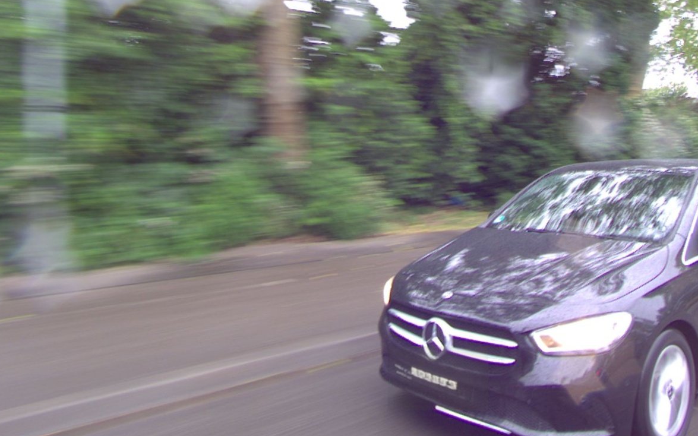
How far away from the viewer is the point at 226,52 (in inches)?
361

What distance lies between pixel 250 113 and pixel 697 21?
3071 centimetres

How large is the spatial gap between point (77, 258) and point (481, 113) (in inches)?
320

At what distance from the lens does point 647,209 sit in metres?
5.04

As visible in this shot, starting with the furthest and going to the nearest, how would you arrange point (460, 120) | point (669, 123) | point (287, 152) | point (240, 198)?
point (669, 123) > point (460, 120) > point (287, 152) > point (240, 198)

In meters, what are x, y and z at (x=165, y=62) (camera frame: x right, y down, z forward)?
(-2.68, -2.20, 8.73)

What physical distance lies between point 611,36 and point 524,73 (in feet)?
7.20

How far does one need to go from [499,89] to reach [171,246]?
8.33 metres

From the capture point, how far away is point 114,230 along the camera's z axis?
296 inches

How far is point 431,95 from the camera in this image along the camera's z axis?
1284cm

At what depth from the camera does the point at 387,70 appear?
11121 mm

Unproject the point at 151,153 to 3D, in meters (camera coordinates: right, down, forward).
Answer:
(-2.86, -0.92, 8.82)

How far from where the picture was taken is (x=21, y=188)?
6.78m

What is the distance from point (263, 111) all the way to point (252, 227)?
2.43 m

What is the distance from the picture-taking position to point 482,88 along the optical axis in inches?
474

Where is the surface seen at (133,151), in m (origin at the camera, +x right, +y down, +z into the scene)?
(-3.13, -0.95, 8.89)

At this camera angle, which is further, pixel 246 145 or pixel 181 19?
pixel 246 145

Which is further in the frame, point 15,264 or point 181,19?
point 181,19

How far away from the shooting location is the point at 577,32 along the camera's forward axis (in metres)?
13.4

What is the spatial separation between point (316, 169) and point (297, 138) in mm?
1122

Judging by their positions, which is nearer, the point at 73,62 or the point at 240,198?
the point at 73,62

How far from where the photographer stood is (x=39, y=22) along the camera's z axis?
6854 millimetres

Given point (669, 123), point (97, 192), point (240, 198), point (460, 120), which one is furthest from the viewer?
point (669, 123)
